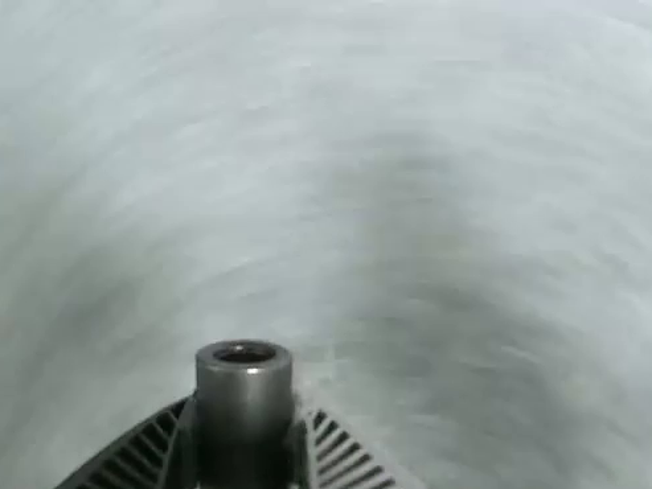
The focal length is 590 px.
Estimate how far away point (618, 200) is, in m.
0.277
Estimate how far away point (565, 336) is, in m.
0.258
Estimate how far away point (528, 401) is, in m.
0.250
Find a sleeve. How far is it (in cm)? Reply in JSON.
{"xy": [244, 456], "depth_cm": 12.1}
